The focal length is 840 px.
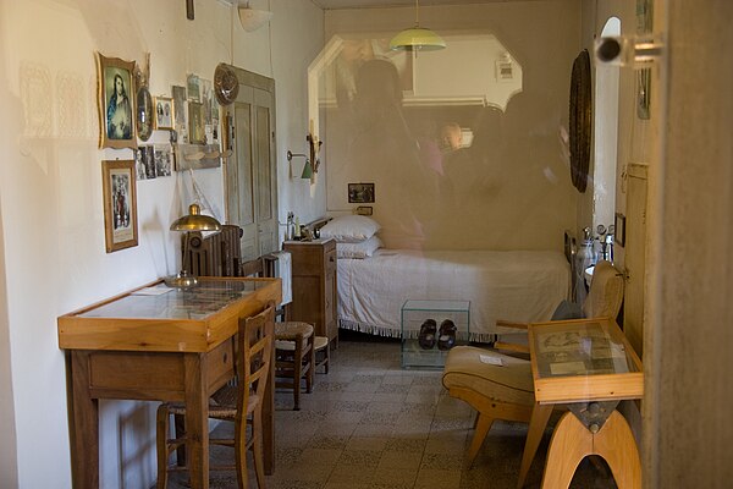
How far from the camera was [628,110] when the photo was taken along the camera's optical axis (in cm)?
367

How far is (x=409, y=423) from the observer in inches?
168

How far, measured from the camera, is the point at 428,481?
3.52 m

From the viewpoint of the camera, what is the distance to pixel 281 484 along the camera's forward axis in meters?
3.48

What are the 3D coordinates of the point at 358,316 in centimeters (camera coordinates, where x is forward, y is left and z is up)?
(582, 6, -50)

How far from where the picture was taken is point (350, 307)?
583 centimetres

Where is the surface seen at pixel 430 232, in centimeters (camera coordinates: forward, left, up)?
(602, -46, 8)

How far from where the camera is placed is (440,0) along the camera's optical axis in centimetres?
585

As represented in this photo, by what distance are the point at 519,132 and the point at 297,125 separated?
1563 millimetres

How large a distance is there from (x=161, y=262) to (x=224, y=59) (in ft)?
4.34

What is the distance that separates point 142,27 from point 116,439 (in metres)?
1.65

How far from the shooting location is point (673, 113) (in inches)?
40.8

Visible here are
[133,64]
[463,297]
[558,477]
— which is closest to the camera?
[558,477]

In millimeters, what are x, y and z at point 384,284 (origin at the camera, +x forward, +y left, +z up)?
(5762, -122, -273)

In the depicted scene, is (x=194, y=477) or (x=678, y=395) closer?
(x=678, y=395)

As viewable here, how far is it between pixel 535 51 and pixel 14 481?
4.48m

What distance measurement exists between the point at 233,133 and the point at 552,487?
2707 mm

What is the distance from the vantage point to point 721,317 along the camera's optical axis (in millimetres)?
1011

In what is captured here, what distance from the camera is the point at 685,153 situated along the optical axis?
1018 millimetres

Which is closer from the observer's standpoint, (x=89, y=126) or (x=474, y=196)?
(x=89, y=126)

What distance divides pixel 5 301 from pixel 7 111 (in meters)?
0.57

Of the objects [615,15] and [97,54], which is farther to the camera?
[615,15]

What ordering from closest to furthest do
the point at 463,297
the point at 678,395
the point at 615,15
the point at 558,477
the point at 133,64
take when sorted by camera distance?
1. the point at 678,395
2. the point at 558,477
3. the point at 133,64
4. the point at 615,15
5. the point at 463,297
